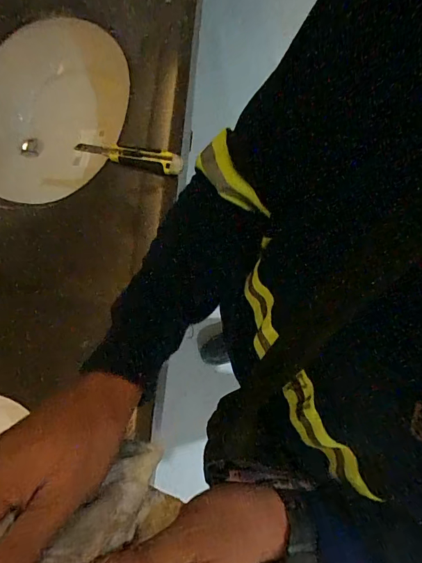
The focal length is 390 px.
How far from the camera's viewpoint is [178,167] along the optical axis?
29.06 inches

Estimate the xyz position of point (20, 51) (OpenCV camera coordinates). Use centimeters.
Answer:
(-42.7, -51.5, 87.4)

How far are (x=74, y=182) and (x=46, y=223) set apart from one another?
0.230 meters

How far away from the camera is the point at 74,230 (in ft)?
2.613

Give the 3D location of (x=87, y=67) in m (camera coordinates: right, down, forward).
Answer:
(-0.319, -0.551, 1.004)

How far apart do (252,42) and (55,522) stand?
0.961 m

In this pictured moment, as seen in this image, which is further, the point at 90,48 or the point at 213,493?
the point at 90,48

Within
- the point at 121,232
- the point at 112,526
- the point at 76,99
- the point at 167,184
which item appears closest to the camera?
the point at 112,526

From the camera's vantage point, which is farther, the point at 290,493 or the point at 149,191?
the point at 149,191

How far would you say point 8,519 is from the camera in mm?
227

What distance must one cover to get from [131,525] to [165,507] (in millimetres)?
27

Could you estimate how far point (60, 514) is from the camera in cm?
24.2

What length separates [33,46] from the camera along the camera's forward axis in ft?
2.869

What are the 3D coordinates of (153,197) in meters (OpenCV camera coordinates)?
(-0.111, -0.163, 0.762)

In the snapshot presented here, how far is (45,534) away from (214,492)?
10.8 cm

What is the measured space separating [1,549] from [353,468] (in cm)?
24.2

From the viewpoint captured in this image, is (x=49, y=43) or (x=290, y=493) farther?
(x=49, y=43)

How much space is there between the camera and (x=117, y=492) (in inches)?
10.53

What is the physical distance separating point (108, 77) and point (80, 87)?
0.080 meters

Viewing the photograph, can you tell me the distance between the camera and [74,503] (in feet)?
0.821

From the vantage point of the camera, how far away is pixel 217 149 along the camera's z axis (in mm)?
353

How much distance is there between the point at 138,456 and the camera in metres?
0.286

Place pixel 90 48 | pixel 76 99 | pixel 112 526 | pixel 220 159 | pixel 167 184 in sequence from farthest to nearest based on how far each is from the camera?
1. pixel 76 99
2. pixel 90 48
3. pixel 167 184
4. pixel 220 159
5. pixel 112 526
